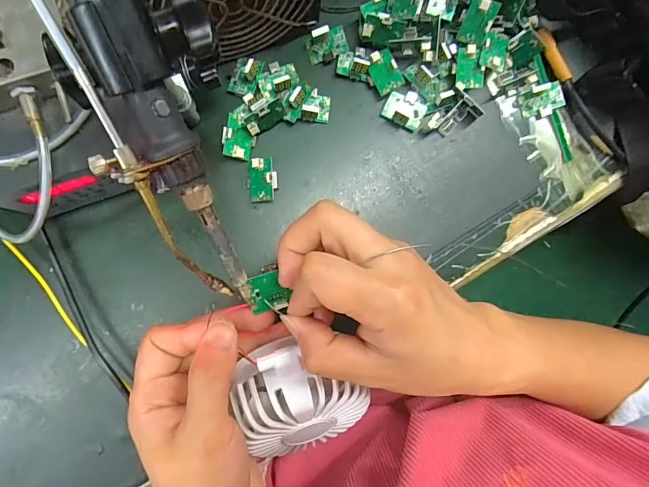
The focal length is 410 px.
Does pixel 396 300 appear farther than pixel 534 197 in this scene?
No

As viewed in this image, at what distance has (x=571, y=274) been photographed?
0.935 m

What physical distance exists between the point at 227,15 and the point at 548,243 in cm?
92.1

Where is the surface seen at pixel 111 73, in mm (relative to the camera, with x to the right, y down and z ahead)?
(-80, -64, 152)

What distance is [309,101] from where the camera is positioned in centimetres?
30.9

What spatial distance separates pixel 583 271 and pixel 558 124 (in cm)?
73.2

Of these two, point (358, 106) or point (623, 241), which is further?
point (623, 241)

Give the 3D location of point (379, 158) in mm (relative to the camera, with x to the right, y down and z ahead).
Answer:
(43, -66, 319)

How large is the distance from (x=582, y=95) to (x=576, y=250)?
2.308ft

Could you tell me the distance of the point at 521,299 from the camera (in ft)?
3.390

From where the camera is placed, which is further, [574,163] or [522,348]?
[574,163]

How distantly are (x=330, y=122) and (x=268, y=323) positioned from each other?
171 millimetres

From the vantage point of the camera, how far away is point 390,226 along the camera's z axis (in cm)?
31.4

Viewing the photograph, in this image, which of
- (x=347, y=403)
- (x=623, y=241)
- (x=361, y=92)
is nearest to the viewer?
(x=347, y=403)

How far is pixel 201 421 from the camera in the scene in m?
0.187

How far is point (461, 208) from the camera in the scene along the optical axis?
31.8cm

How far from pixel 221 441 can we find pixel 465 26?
318 millimetres

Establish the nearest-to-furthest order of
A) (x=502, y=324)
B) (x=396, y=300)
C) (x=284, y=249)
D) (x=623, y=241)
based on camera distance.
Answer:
(x=396, y=300) → (x=284, y=249) → (x=502, y=324) → (x=623, y=241)

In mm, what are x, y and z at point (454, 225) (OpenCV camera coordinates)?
(101, -14, 316)

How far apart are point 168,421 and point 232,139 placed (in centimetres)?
19.0

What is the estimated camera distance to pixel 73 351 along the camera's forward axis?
292 millimetres

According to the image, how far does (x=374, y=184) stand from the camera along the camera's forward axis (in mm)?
317

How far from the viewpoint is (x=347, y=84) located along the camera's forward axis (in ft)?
1.037
